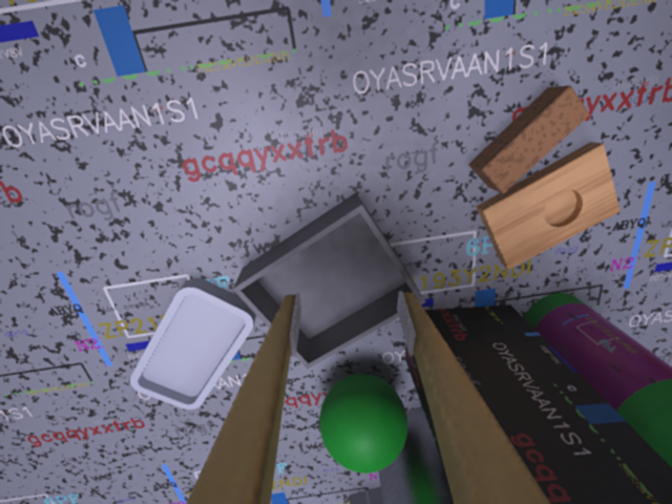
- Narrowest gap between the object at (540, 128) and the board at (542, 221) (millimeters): 8 mm
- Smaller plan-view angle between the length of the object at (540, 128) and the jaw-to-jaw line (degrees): 47°
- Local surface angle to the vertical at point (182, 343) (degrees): 90°
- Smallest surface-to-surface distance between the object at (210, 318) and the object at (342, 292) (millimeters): 14 mm
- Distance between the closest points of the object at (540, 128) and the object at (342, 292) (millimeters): 69 mm
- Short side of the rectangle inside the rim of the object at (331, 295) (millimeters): 72 mm
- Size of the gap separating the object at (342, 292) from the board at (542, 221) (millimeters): 61 mm
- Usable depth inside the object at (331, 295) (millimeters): 27 mm
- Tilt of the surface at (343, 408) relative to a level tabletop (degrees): 70°
